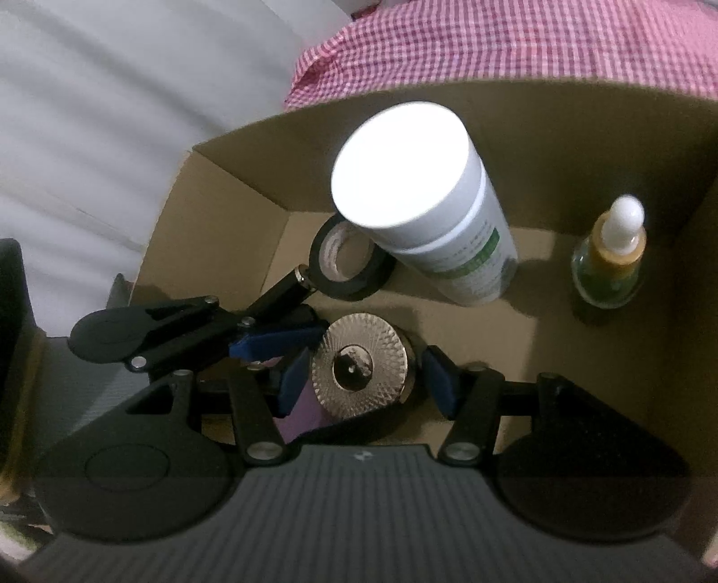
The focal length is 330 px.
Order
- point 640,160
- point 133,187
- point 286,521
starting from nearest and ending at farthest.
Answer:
point 286,521, point 640,160, point 133,187

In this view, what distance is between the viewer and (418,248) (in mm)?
127

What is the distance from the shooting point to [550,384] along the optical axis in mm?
79

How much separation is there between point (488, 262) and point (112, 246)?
3.691 ft

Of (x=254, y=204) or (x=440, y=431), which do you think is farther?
(x=254, y=204)

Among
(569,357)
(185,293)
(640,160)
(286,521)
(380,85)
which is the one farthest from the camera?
(380,85)

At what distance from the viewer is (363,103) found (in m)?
0.150

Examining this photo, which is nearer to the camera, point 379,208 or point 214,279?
point 379,208

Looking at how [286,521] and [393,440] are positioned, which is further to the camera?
[393,440]

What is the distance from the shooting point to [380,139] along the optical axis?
0.412ft

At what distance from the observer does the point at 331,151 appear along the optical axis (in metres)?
0.198

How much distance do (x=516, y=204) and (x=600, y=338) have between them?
9.2 centimetres

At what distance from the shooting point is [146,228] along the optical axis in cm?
94.6

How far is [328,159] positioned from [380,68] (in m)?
0.160

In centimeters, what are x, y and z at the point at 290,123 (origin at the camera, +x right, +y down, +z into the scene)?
(-4.4, -9.2, 17.9)

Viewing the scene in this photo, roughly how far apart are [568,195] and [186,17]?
1.309 meters

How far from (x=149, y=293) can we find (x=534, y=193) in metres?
0.264

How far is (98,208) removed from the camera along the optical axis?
31.12 inches

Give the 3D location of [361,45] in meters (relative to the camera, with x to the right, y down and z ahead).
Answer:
(-0.004, -0.249, 0.296)

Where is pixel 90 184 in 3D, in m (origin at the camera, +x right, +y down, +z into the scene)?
(-0.858, -0.295, 0.755)

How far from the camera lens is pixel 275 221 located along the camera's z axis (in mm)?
298

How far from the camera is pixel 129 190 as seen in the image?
2.883ft

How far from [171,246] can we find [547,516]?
0.859 feet
